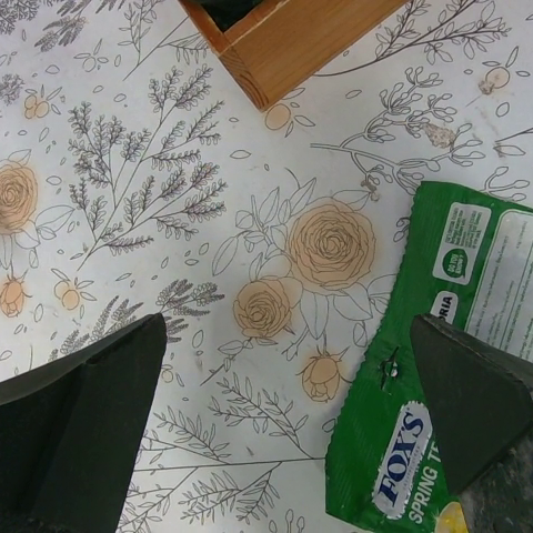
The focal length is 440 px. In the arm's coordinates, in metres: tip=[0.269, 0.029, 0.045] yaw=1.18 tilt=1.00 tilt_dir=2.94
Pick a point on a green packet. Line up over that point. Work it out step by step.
Green packet: at (386, 485)
Where the gripper would land: (315, 323)
Gap right in the picture ≈ 0.031 m
Gap up in the picture ≈ -0.061 m
Picture right, in the arm's axes = (cos(yaw), sin(yaw)) = (cos(1.18), sin(1.18)) = (0.381, 0.925)
Picture up, in the arm's axes = (-sin(yaw), cos(yaw)) = (-0.925, 0.381)
Move = gap right * picture right + gap up * picture up = 0.031 * (0.381, 0.925) + (-0.061) * (-0.925, 0.381) = (0.068, 0.005) m
Target = tip + move = (0.269, 0.029) + (0.068, 0.005) = (0.337, 0.034) m
Length of the move = sqrt(0.068^2 + 0.005^2) = 0.068 m
Lined up before the move (within 0.02 m)? 0.068 >= 0.02, so no
